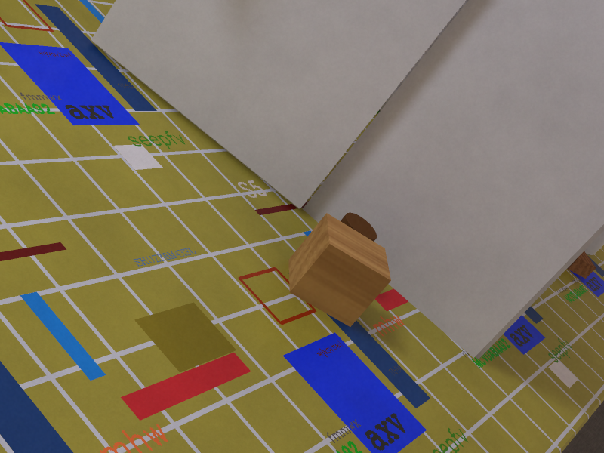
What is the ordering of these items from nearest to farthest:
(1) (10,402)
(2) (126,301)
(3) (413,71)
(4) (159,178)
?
1. (1) (10,402)
2. (2) (126,301)
3. (4) (159,178)
4. (3) (413,71)

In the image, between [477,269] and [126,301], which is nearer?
[126,301]

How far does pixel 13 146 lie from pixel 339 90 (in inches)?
8.81

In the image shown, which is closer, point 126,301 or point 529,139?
point 126,301

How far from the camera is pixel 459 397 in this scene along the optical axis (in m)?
0.62

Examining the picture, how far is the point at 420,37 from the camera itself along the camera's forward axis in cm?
62.6

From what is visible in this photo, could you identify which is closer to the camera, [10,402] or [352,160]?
[10,402]

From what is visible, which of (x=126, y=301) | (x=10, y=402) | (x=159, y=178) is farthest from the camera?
(x=159, y=178)

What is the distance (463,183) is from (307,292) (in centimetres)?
13.9

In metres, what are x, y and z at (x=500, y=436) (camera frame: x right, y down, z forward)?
(0.123, 0.130, 0.613)

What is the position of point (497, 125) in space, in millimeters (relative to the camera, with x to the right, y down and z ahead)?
(126, -65, 635)

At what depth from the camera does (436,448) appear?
0.55 meters

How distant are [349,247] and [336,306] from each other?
37 millimetres

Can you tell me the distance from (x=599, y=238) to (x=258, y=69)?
1.704 ft

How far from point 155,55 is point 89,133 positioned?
11.2 centimetres

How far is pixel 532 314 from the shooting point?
2.682ft

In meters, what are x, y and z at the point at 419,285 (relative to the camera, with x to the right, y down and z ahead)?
(0.081, 0.041, 0.678)

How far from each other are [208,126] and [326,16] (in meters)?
0.11

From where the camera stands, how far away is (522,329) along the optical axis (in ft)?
2.55

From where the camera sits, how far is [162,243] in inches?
21.31

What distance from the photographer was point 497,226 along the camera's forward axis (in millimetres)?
651

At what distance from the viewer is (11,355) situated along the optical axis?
40.1 centimetres

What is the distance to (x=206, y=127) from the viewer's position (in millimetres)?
682
